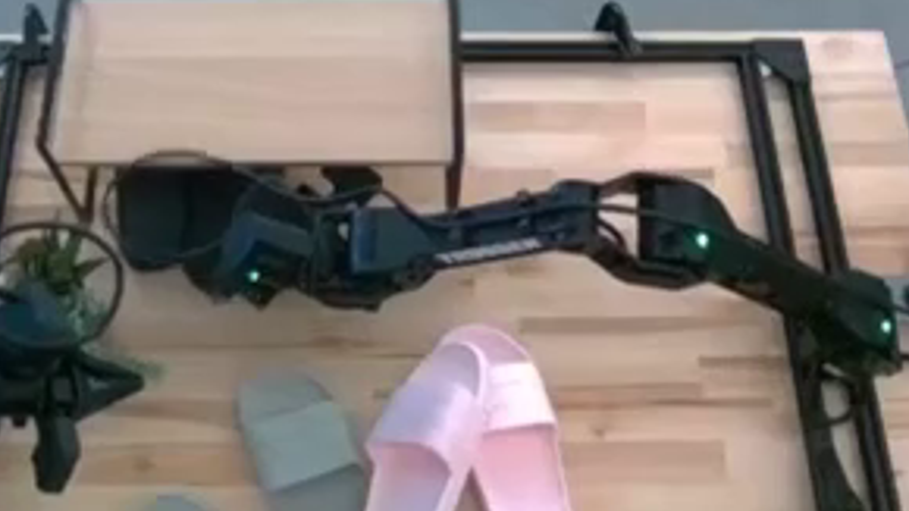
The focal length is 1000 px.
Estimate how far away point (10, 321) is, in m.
0.76
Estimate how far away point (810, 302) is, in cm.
86.2
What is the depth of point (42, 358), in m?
0.75
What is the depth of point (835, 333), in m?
0.90
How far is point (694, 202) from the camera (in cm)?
78.3
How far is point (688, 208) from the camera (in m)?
0.78
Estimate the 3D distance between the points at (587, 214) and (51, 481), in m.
0.45
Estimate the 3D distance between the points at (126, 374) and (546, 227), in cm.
36.8
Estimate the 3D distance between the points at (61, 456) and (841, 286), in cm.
68.1
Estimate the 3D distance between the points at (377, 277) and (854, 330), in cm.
42.7
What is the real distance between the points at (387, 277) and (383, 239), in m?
0.03
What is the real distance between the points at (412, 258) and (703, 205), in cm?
23.8
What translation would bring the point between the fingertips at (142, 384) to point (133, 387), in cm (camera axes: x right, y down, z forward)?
-0.5, 0.0, -1.1
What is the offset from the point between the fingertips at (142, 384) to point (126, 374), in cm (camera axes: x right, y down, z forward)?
-1.1, -1.0, -1.0
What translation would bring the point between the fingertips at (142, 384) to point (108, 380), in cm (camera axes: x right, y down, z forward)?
-2.2, -0.8, -2.9
